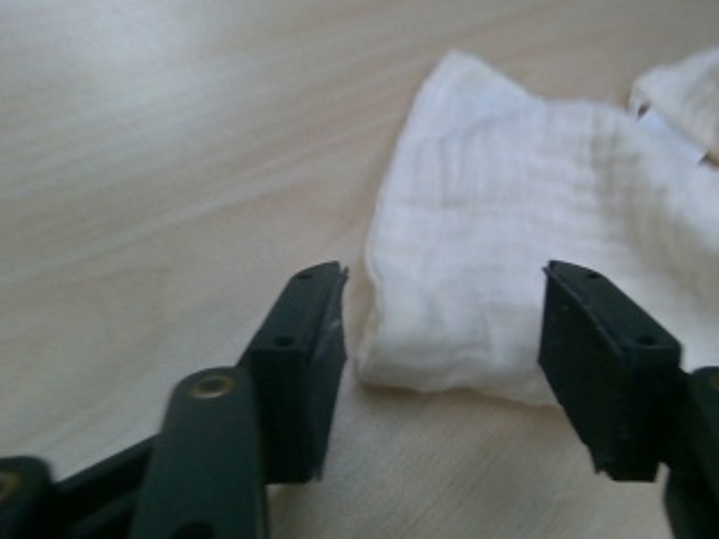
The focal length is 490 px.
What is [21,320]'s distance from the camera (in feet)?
0.415

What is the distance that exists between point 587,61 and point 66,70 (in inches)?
9.02

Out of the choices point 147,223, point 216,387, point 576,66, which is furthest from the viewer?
point 576,66

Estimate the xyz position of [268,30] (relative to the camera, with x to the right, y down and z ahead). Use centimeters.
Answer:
(-3.7, -10.0, 20.6)

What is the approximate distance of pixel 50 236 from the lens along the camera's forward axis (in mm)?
140

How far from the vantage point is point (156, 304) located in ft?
0.440

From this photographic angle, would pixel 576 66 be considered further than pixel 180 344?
Yes

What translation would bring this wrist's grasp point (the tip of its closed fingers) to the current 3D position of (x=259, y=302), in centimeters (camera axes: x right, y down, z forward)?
(-4.6, 0.2, 2.7)

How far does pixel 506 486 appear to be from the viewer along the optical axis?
0.404ft

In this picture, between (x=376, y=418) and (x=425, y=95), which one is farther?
(x=425, y=95)

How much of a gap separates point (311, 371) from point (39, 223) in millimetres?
109

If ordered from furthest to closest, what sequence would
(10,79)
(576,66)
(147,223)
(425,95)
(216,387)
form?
(576,66) > (425,95) > (10,79) > (147,223) > (216,387)

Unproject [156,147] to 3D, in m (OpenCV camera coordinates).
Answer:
(-0.065, -0.040, 0.162)

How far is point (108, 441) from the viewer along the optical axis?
11.5 cm

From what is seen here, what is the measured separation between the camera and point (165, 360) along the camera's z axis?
0.415 feet

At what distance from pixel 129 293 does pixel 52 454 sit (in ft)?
0.137

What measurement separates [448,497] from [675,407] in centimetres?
6.9

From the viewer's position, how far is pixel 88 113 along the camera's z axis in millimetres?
165

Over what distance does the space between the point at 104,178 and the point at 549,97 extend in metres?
0.182

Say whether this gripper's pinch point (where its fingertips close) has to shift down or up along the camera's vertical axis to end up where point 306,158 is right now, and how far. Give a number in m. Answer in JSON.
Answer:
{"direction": "up", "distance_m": 0.046}

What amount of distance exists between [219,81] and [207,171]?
0.145 feet

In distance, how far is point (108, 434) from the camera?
11.6cm

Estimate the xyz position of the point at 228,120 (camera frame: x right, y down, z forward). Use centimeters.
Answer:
(-4.5, -5.2, 17.4)

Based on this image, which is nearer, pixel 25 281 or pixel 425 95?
pixel 25 281

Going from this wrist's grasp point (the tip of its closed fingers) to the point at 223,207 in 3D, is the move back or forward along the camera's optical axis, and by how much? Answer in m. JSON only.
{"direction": "forward", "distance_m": 0.042}

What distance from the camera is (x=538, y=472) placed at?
12.6cm

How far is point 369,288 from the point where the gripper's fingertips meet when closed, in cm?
3.2
